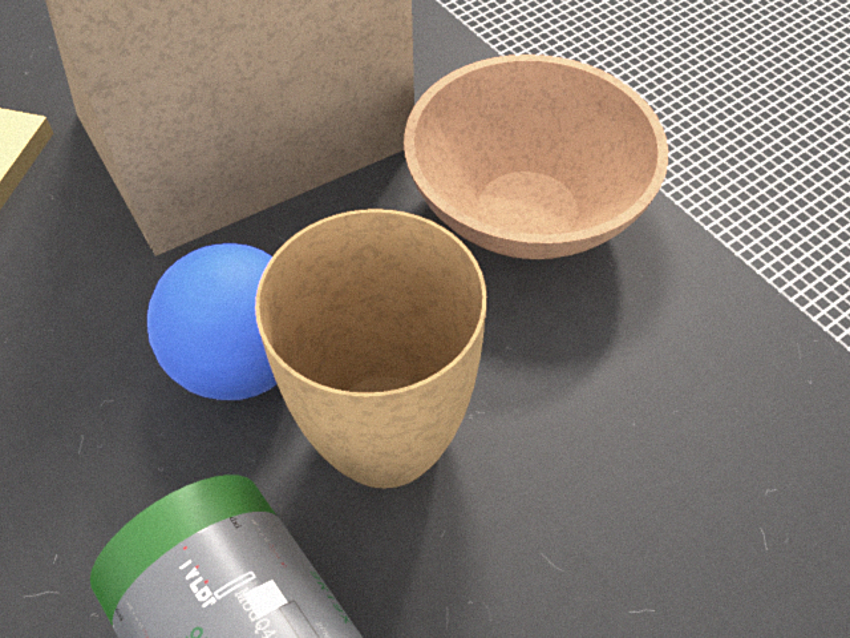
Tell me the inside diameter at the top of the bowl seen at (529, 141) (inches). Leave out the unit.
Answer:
4
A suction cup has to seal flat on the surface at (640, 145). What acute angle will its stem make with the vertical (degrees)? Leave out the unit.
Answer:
66
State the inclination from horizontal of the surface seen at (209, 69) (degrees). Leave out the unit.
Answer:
90
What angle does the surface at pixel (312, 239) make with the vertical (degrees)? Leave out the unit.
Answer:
0
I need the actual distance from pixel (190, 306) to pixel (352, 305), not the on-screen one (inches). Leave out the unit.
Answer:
2
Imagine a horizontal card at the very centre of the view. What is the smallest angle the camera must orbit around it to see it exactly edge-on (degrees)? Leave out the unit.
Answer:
55
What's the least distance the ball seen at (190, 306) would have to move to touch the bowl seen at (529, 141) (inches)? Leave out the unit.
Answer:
2
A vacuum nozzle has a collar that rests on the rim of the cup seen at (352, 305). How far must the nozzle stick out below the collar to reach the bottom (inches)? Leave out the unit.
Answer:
3
